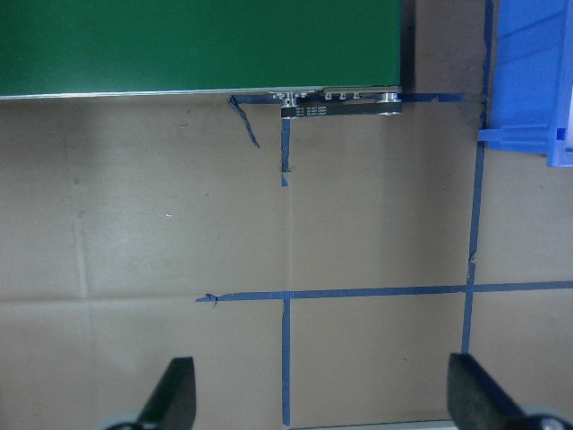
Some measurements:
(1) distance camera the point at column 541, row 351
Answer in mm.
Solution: Estimated at 568 mm.
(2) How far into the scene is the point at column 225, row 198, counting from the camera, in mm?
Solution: 503 mm.
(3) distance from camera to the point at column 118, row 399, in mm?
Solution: I'd say 542 mm.
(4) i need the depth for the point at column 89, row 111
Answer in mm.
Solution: Somewhere near 474 mm.
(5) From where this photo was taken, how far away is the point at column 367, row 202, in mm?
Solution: Roughly 515 mm.
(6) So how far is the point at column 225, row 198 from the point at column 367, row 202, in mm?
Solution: That's roughly 175 mm.
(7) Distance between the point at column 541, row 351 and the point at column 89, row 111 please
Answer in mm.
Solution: Close to 657 mm.
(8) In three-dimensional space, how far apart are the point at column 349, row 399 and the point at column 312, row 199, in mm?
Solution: roughly 278 mm
